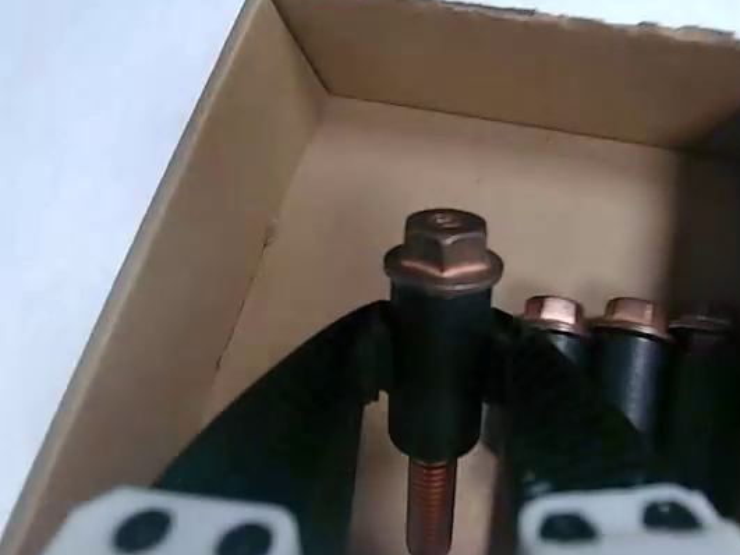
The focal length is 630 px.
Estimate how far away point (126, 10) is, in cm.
26.7
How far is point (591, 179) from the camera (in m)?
0.21
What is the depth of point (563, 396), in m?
0.11
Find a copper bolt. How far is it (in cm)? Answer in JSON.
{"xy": [432, 480], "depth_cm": 13.5}
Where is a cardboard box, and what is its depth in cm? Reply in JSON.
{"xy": [651, 162], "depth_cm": 20.9}
